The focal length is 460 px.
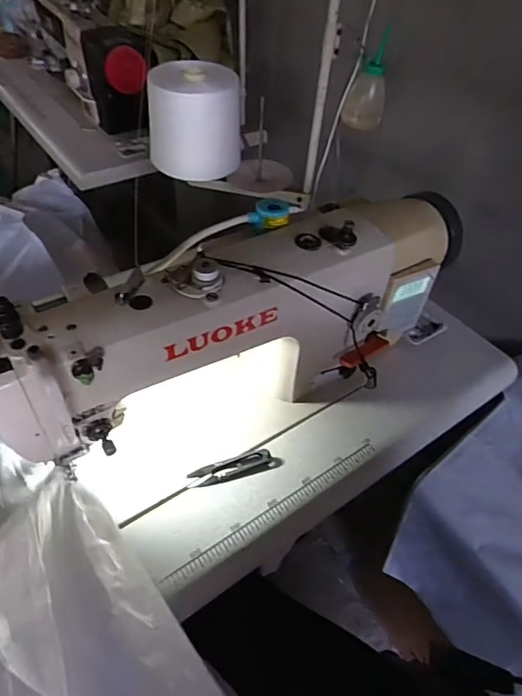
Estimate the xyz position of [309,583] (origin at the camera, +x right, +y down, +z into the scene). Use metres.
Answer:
(0.134, 0.647, 1.273)

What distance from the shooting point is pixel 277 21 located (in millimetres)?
1069

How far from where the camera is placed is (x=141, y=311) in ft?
1.391

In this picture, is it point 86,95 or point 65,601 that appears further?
point 86,95

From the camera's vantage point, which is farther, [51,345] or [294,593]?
[294,593]

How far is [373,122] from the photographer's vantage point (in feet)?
2.586

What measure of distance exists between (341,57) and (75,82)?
2.521 feet

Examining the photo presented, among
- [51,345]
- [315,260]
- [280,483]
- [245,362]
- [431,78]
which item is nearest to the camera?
[51,345]

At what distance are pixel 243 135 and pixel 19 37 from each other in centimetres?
96.6

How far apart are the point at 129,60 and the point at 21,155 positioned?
4.433ft

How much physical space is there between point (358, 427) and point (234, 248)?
0.295 m

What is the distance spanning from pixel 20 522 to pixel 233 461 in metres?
0.237

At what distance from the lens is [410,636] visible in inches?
43.94

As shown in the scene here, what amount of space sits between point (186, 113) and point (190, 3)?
47.9 cm

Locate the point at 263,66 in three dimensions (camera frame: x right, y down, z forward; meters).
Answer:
(0.007, -0.714, 1.178)

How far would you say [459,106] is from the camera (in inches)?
36.56

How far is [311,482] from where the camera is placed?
56.3 centimetres

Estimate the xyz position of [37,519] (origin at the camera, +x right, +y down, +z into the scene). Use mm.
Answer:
(-211, 162, 438)

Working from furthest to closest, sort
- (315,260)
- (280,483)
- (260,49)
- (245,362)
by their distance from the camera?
(260,49), (245,362), (280,483), (315,260)

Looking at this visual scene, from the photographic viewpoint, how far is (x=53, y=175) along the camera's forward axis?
4.947 feet

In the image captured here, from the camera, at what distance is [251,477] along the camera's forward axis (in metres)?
0.565

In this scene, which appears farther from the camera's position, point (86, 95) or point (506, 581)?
point (86, 95)

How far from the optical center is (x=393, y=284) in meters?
0.584
